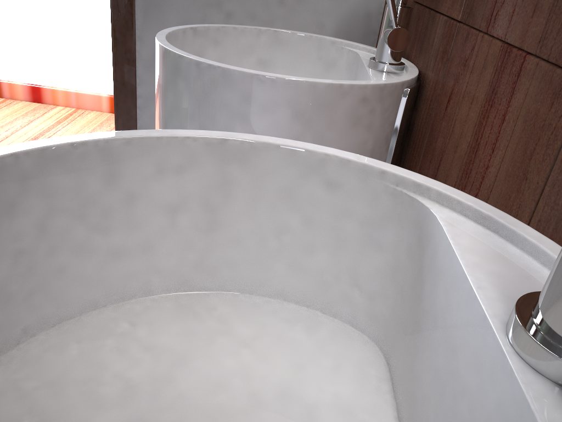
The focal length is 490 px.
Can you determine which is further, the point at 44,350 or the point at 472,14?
the point at 472,14

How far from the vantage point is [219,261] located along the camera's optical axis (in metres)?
0.45

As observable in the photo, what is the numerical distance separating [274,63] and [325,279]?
0.65 meters

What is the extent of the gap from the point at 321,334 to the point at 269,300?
0.20ft

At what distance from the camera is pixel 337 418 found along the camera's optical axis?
0.35m

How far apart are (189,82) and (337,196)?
339 mm

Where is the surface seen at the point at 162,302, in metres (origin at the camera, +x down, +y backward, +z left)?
(0.08, -0.44, 0.11)

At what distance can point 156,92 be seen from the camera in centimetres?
74

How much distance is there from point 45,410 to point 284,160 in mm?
248

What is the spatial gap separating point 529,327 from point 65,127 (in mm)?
2819

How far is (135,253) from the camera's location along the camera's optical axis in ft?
1.36

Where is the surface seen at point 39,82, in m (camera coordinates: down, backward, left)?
(-0.77, -2.92, 1.45)

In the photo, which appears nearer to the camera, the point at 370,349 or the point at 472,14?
the point at 370,349

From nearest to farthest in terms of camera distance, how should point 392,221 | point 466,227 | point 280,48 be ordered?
point 466,227, point 392,221, point 280,48

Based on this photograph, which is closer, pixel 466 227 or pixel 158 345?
pixel 466 227

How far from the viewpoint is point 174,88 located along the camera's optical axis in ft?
2.20

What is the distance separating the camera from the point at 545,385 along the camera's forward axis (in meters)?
0.21

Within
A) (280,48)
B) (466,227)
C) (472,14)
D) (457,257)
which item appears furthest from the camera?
(280,48)

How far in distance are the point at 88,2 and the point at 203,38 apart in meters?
2.20

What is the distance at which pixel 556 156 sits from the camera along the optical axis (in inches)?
13.7

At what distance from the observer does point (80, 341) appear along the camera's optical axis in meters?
0.39

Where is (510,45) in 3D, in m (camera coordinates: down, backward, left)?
(-0.15, -0.45, -0.21)

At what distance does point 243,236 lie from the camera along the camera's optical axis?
0.43m
